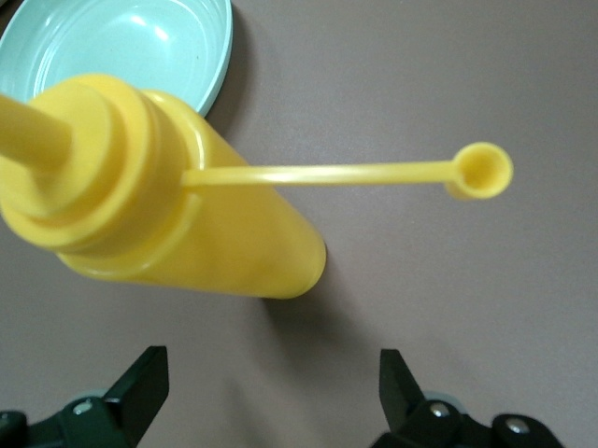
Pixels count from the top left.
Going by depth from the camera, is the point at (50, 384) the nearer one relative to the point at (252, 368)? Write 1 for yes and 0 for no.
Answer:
0
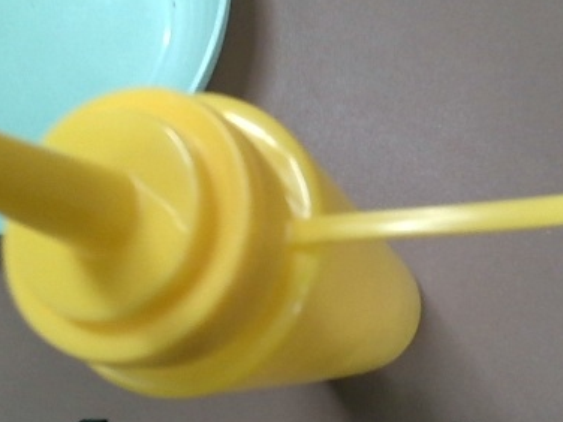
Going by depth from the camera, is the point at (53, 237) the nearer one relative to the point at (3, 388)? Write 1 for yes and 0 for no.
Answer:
1
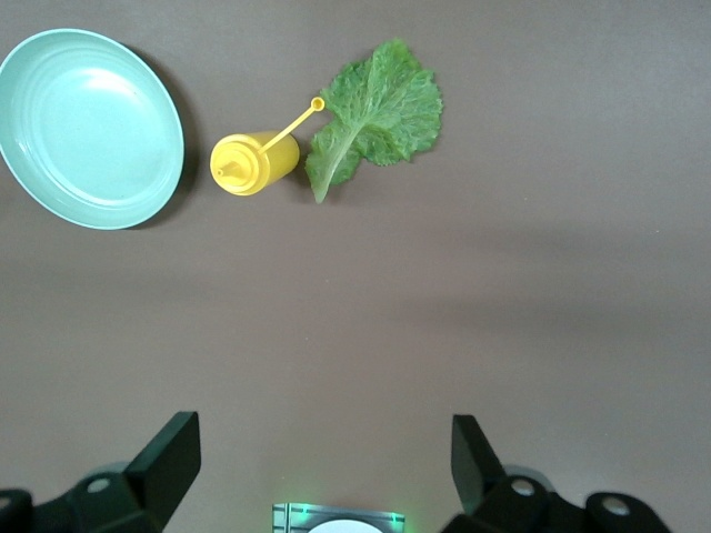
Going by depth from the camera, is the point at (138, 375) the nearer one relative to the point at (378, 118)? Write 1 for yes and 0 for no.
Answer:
0
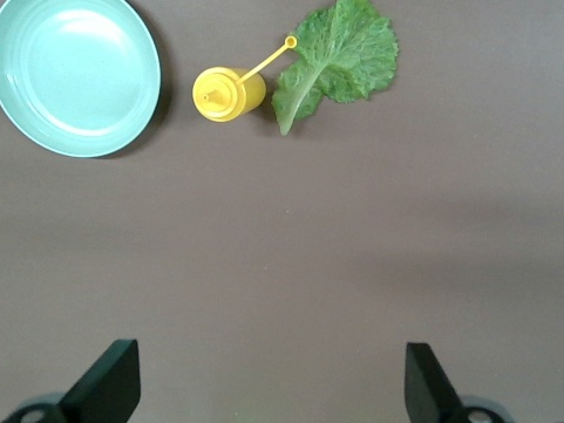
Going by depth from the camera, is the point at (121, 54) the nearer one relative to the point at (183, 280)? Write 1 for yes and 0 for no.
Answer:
1
